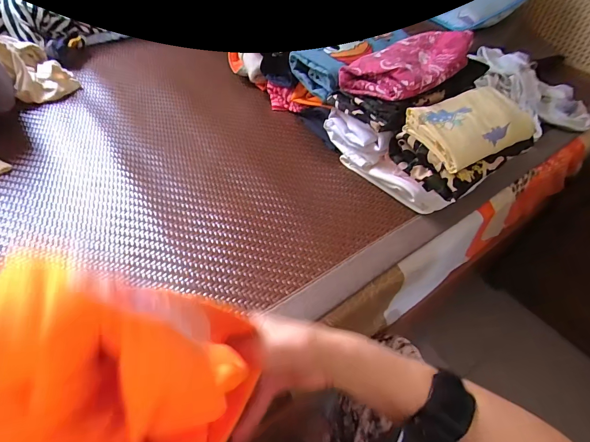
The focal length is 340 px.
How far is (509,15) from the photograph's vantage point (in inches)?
34.01

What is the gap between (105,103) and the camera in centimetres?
69.3

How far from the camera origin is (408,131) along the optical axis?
1.618ft

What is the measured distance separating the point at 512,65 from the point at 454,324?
1.084 m

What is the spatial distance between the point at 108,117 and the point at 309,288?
527 mm

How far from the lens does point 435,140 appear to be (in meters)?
0.461

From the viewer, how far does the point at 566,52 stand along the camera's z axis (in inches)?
43.21

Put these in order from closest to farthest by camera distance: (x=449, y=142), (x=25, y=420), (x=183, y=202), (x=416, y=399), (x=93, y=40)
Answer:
(x=25, y=420), (x=416, y=399), (x=449, y=142), (x=183, y=202), (x=93, y=40)

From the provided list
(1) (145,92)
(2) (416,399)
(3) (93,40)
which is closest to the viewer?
(2) (416,399)

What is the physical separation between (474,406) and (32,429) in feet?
1.004

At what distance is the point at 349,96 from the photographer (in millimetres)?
553

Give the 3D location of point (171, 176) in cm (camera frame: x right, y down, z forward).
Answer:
(-20.4, -7.4, 56.1)

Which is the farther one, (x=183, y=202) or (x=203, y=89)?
(x=203, y=89)

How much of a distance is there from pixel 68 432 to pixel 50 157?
1.989 feet

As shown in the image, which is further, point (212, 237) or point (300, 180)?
point (300, 180)

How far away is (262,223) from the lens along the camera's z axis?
19.56 inches

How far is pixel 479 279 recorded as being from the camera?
4.030ft

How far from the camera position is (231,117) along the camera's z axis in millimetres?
706

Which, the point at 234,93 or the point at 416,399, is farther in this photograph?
the point at 234,93

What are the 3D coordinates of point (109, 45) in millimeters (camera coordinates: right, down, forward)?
(-481, -455, 878)

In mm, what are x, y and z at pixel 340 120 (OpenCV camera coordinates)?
(77, -169, 575)

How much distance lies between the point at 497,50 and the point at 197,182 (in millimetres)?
827

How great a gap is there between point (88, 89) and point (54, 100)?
0.070m
